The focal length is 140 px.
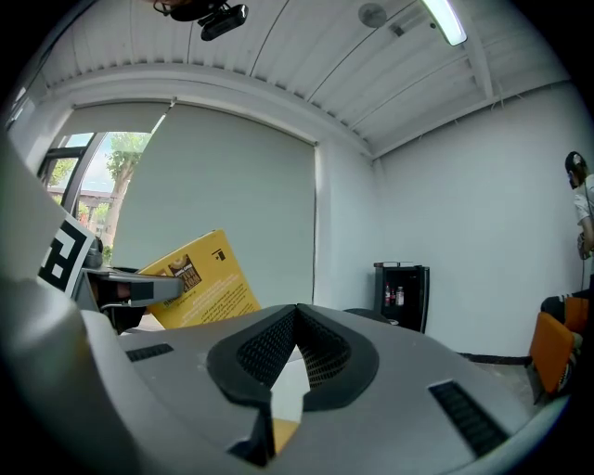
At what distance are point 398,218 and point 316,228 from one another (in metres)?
1.188

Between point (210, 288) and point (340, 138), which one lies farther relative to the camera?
point (340, 138)

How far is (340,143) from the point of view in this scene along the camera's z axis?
1.592 meters

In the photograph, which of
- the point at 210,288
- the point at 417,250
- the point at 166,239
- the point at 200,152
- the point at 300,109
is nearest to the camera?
the point at 210,288

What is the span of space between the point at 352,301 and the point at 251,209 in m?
1.318

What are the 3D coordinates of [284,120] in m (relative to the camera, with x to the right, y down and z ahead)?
(-0.139, -1.288, 1.288)

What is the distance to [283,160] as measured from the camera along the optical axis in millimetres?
1366

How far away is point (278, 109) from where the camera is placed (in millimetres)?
1209

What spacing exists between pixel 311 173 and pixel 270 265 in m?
1.113

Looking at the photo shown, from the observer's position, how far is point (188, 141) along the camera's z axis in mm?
901

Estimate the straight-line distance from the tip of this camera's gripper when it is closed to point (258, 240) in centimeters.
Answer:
108.2

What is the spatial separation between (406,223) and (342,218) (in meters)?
0.982

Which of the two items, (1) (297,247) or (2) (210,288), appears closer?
(2) (210,288)

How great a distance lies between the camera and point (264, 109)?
1.160 m

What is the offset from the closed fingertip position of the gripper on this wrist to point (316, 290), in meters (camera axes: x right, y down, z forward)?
(0.193, 0.483, 1.210)

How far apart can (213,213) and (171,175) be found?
482mm

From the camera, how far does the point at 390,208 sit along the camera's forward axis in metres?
1.754

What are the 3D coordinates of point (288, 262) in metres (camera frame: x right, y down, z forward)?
(-0.081, 0.233, 1.252)

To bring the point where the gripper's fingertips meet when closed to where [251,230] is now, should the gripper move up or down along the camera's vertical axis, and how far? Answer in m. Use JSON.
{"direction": "up", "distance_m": 0.101}

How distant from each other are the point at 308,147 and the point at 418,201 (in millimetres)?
1547

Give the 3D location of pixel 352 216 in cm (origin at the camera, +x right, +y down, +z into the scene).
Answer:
(60.3, -21.6, 146.7)

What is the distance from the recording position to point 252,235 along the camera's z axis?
3.685 ft

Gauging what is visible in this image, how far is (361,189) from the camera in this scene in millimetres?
1659

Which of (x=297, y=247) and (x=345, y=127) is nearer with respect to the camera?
(x=297, y=247)

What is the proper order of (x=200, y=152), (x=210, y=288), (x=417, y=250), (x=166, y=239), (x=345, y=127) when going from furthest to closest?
(x=345, y=127)
(x=417, y=250)
(x=200, y=152)
(x=166, y=239)
(x=210, y=288)

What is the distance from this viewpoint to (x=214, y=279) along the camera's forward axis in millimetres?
229

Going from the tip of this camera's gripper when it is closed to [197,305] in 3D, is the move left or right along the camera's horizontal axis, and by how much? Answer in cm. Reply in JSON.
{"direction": "left", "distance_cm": 16.2}
